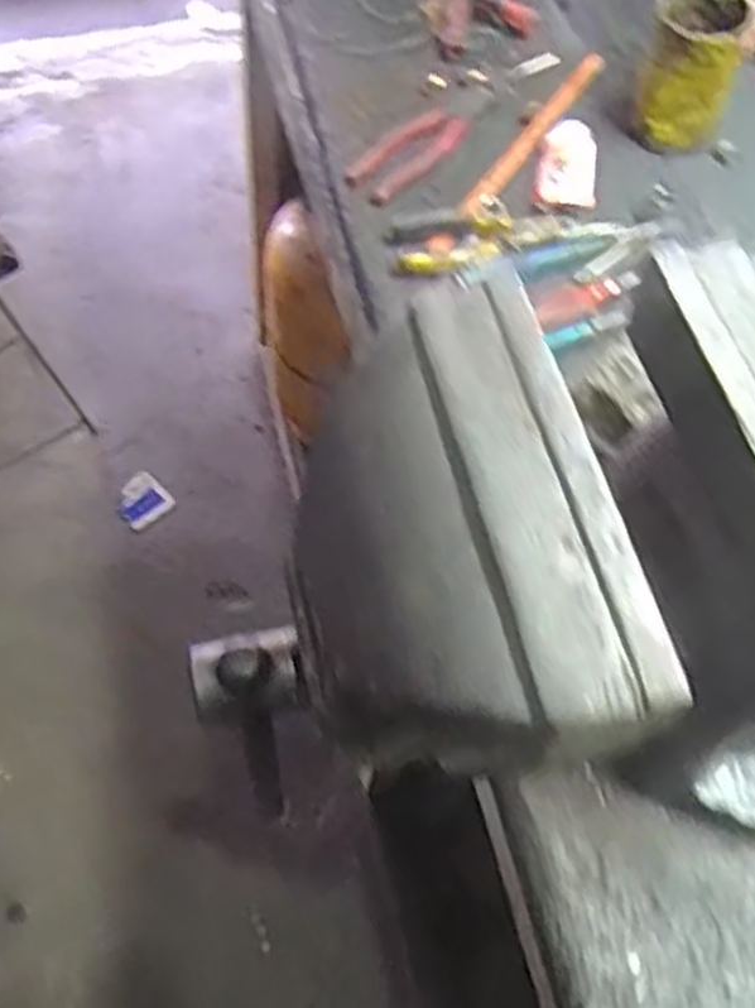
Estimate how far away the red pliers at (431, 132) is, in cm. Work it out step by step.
Edge pixels: (352, 187), (488, 91)
Actual span across the line of sight ≈ 15.3 cm
Apparent span = √((488 − 352)² + (187 − 91)²) = 166 px
Focal length ≈ 940 px
Depth = focal length × actual span ÷ apparent span = 940 × 15.3 ÷ 166 = 86.6 cm
